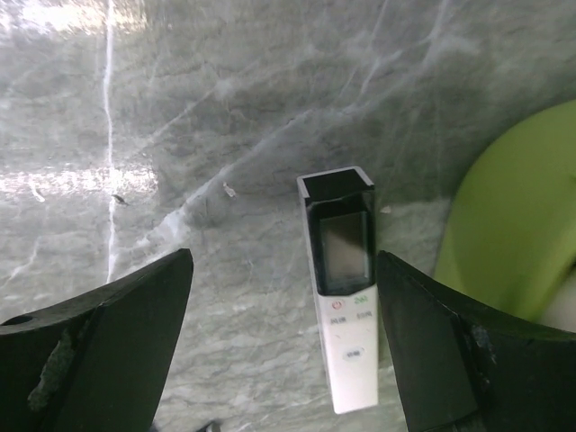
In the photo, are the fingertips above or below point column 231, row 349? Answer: Above
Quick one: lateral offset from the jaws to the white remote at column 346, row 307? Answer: Right 3.0 cm
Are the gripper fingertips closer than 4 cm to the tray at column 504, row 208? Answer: No
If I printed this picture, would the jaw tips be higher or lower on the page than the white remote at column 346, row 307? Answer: Higher
